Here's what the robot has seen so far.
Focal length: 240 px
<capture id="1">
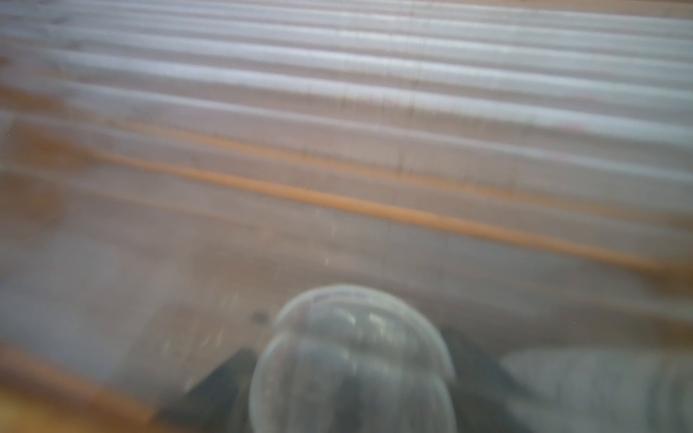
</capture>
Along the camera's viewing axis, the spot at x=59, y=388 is 147 mm out.
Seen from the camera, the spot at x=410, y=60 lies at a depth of 316 mm.
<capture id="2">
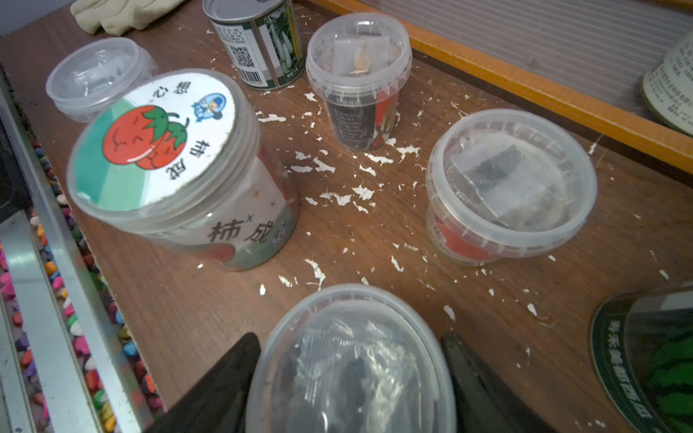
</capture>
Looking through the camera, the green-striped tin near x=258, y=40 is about 206 mm away.
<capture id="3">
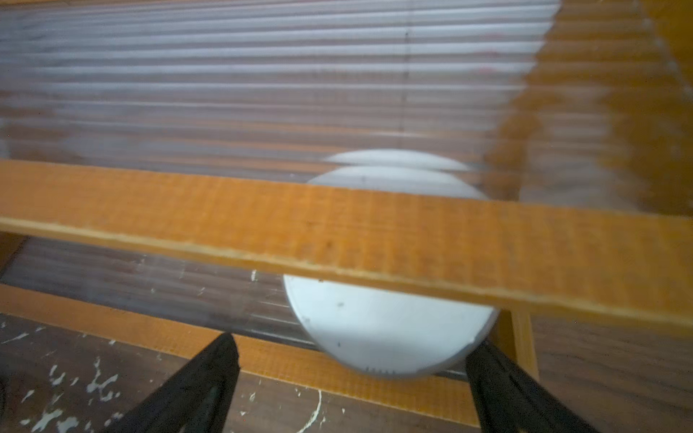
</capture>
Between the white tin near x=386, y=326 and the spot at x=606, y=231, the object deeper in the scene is the white tin near x=386, y=326.
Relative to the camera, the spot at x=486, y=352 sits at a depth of 82 mm.
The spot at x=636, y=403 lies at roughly 150 mm from the camera.
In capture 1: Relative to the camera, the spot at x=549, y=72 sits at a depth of 286 mm.
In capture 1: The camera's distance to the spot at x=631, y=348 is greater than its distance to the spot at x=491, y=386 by 79 mm.
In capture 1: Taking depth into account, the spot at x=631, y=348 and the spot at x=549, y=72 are 276 mm apart.
